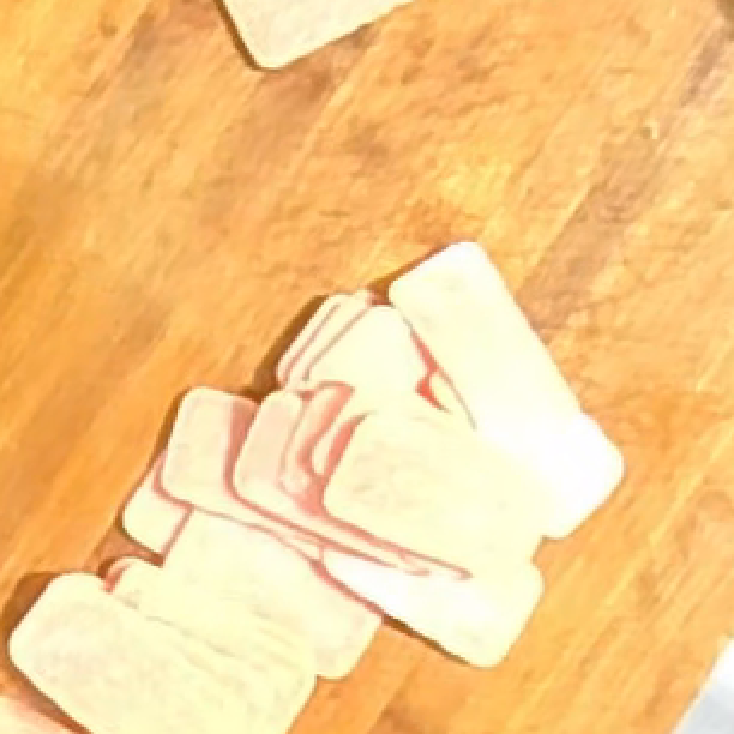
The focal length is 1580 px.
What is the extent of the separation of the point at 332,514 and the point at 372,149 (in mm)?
104

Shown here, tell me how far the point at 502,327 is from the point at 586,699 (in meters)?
0.11

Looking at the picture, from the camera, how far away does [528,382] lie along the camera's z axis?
17.73 inches

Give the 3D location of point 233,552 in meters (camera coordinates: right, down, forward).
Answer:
(-0.038, 0.053, 0.449)

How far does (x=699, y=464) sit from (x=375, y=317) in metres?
0.10

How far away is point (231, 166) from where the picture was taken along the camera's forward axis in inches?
17.45

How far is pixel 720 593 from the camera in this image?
473 mm

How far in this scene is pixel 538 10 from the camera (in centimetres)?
45.4

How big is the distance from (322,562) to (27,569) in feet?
0.28

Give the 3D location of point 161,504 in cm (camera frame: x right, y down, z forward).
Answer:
(-5.8, 3.9, 44.7)

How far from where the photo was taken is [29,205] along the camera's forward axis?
0.44 metres

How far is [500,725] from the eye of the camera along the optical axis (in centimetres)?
46.5

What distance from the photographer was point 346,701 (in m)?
0.46

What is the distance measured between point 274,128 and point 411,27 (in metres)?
0.05

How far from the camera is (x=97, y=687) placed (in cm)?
43.6

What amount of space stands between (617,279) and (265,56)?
12.0 cm

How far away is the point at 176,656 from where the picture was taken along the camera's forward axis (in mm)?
438

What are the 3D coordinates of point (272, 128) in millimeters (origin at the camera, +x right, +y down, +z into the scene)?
(-27, -68, 445)
